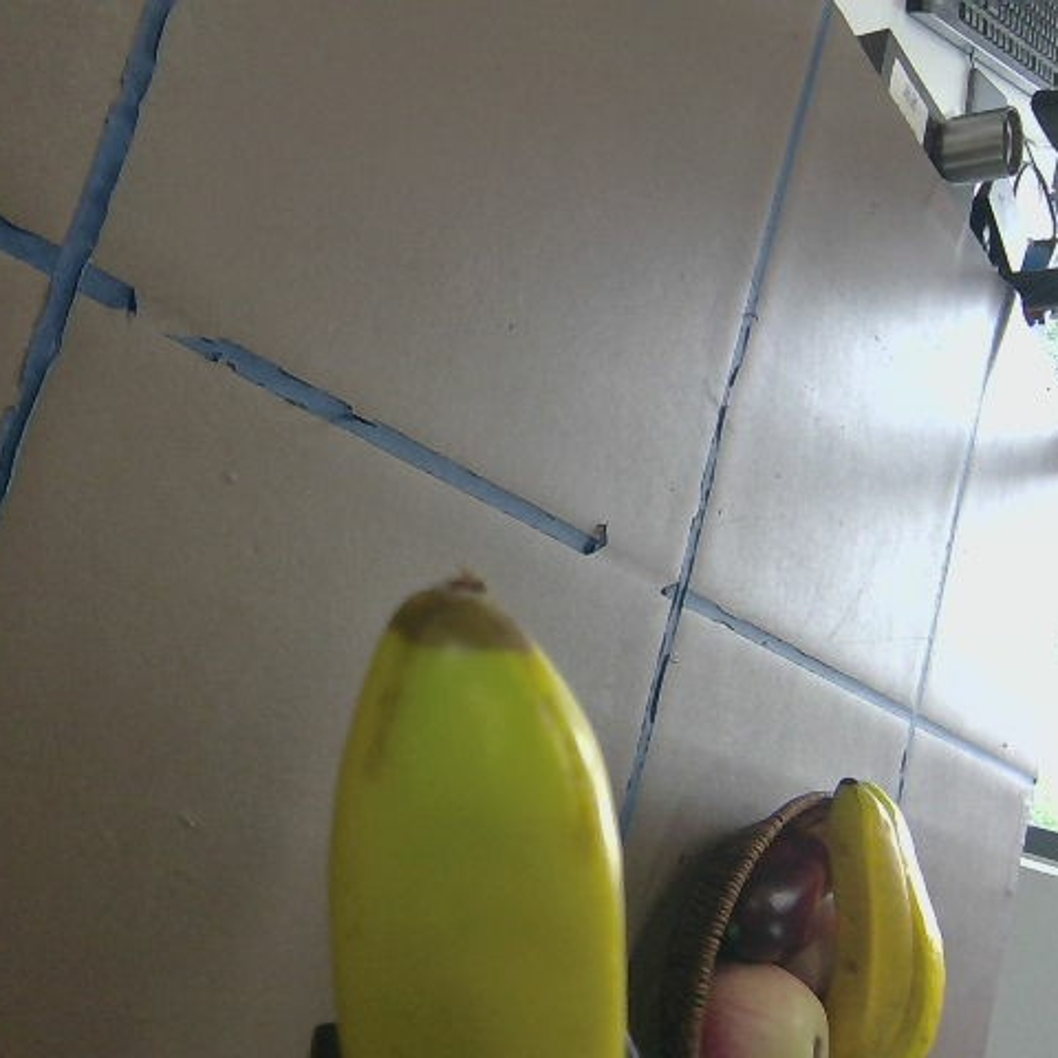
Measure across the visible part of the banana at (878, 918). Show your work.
True span ≈ 4.3 cm
Edge pixels: (838, 918), (911, 918)
Apparent span = 911 − 838 = 73 px
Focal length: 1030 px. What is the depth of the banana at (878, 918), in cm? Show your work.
Distance = focal length × true span ÷ apparent span = 1030 × 4.3 ÷ 73 = 60.7 cm
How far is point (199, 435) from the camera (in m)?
0.36
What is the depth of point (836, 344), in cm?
70.1
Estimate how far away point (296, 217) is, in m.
0.39
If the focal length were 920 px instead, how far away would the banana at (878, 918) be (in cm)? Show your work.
Distance = focal length × true span ÷ apparent span = 920 × 4.3 ÷ 73 = 54.2 cm
